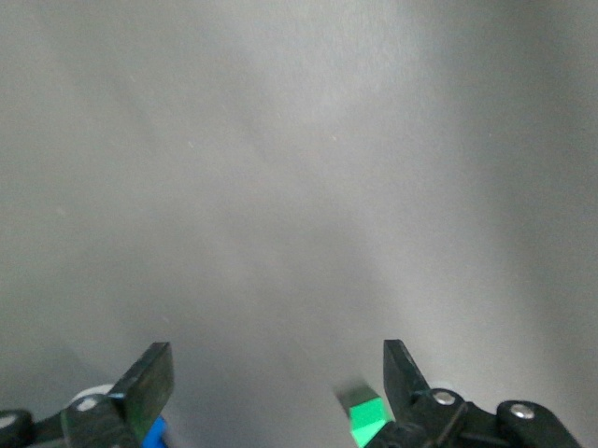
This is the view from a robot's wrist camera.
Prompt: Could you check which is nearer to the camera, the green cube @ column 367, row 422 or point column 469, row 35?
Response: point column 469, row 35

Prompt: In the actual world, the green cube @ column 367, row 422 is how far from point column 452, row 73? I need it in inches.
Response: 13.1

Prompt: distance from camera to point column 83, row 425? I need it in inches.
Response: 3.7

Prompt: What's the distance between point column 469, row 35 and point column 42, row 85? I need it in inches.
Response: 15.5

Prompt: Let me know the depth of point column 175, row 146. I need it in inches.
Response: 13.6

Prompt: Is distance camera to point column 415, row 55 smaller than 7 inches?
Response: No

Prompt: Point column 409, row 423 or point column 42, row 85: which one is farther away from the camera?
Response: point column 42, row 85

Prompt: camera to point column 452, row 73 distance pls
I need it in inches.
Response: 12.0

